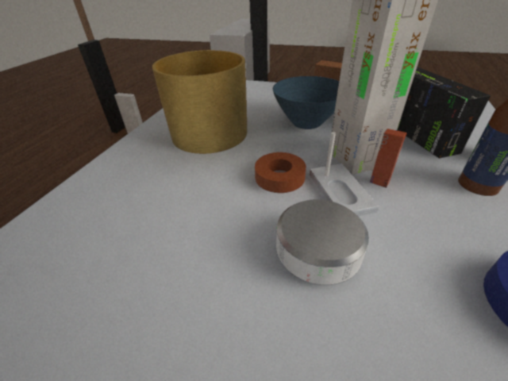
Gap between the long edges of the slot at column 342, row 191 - 2.3 centimetres
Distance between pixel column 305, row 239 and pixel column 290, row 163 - 14.9 centimetres
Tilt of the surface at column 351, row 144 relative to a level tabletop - 90 degrees
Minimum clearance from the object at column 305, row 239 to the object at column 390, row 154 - 9.5 centimetres
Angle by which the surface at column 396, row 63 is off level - 90 degrees
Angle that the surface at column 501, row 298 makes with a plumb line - 0 degrees
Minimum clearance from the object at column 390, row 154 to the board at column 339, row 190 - 2.1 centimetres
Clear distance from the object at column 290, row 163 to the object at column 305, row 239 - 5.2 centimetres
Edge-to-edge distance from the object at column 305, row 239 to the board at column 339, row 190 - 0.9 centimetres
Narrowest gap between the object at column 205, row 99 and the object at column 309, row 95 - 4.5 centimetres
